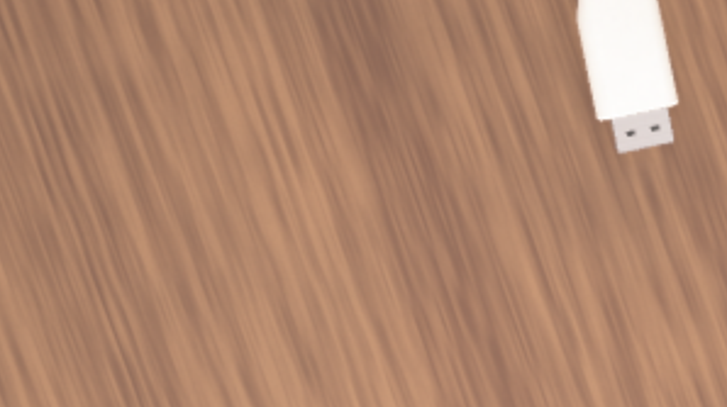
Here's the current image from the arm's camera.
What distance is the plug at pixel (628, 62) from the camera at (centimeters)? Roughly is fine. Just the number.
28
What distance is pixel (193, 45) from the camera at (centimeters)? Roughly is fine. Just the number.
30
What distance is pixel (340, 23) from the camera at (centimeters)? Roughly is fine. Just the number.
30
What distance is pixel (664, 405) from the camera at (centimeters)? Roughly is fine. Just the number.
29
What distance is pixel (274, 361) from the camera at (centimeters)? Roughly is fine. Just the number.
30
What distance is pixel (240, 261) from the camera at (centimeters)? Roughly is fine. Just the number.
30
